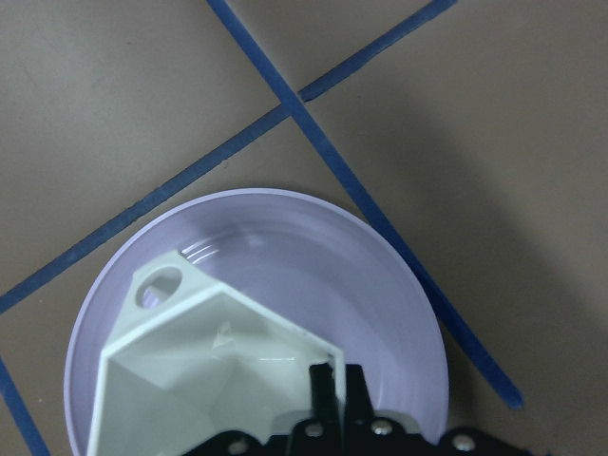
Say whether pixel [530, 272] is located less than 40 centimetres from the camera that shot this. Reply YES or NO.
Answer: YES
how far is it pixel [95, 41] to pixel [60, 135]
[centimeters] Round it. Say it as you would aloud.
Answer: seven centimetres
From pixel [379, 295], how far is pixel [530, 272]? [centimeters] Round it. Say it as you would aloud.
Answer: nine centimetres
Distance from camera to pixel [242, 183]: does it exceed 34 centimetres? Reply YES or NO.
Answer: NO
In terms of distance from the camera, does pixel [92, 118] exceed pixel [379, 295]? Reply YES or NO.
Answer: YES
Estimate the camera's range to pixel [13, 234]. [centimeters] Round it. Say it as you would aloud.
Answer: twenty-seven centimetres
